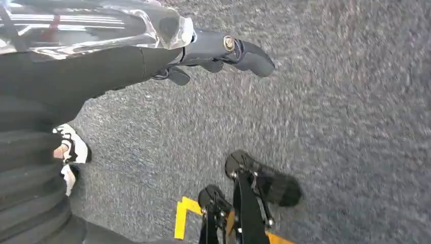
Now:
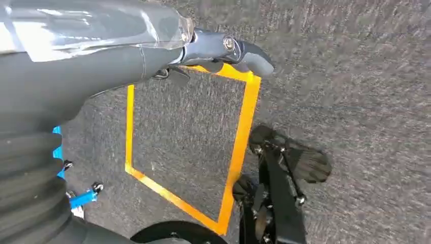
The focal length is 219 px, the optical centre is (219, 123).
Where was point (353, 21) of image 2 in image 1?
[333, 68]
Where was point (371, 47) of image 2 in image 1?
[346, 93]
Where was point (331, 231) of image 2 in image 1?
out of view
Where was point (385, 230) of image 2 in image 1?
out of view
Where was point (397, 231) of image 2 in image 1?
out of view
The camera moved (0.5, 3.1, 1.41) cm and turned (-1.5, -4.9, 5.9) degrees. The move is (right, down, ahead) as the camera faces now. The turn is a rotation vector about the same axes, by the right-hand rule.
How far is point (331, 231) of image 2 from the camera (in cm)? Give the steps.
In image 1: out of view, so can't triangulate
Depth ≈ 36.0 cm
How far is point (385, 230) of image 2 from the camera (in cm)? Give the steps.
In image 1: out of view, so can't triangulate
Depth ≈ 32.8 cm
